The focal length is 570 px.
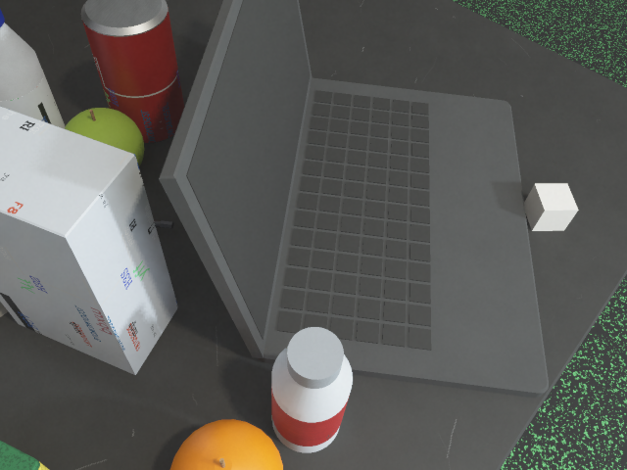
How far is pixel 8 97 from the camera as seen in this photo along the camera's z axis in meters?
0.422

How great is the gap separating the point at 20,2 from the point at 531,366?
0.645 m

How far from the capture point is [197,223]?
0.919 ft

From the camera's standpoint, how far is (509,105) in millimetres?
571

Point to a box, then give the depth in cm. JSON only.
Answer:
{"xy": [79, 243], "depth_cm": 27.8}

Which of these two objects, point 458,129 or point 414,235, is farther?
point 458,129

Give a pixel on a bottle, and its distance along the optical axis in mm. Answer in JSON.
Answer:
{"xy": [310, 390], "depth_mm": 307}

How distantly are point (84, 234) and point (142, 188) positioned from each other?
0.161 ft

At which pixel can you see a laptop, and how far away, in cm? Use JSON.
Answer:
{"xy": [357, 211], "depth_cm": 47.9}

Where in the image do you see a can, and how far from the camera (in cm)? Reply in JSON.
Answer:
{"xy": [136, 63], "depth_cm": 45.3}

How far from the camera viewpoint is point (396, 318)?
0.423 metres

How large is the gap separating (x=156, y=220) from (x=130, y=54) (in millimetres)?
131

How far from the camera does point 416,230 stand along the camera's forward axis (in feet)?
1.547

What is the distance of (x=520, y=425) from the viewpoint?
1.295ft

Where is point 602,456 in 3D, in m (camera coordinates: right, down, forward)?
(0.565, 0.433, 1.120)

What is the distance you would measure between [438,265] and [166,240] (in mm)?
220

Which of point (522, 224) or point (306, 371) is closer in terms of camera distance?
point (306, 371)

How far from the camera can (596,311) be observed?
17.75 inches

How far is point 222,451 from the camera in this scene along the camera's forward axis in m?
0.315

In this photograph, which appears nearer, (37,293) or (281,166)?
(37,293)

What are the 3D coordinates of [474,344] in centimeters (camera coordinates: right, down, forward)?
(11.7, 7.9, 41.5)
